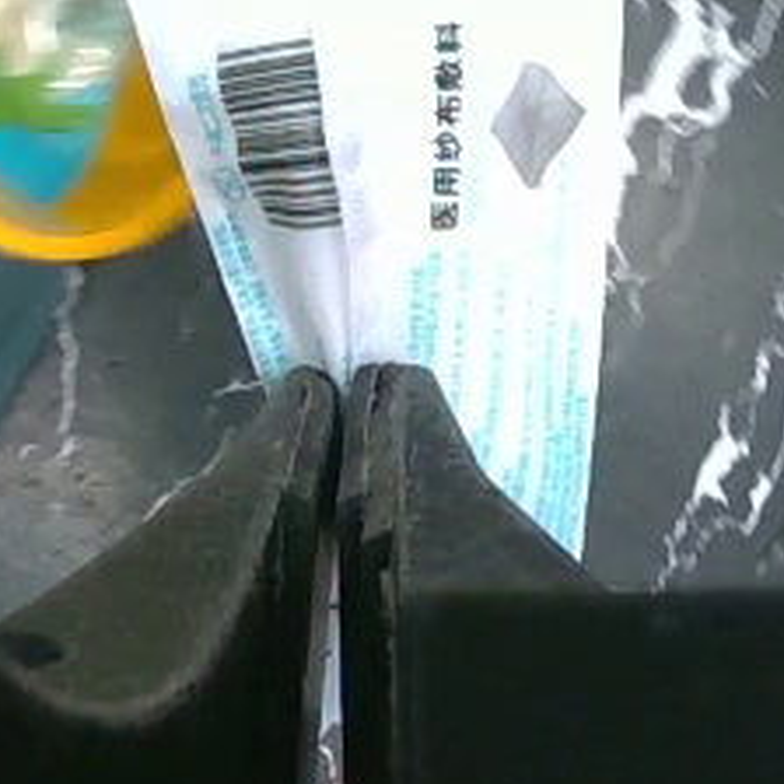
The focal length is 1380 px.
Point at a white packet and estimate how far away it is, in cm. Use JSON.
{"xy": [386, 75], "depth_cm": 14.5}
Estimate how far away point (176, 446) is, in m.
0.31
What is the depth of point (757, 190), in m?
0.32
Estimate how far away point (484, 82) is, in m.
0.15
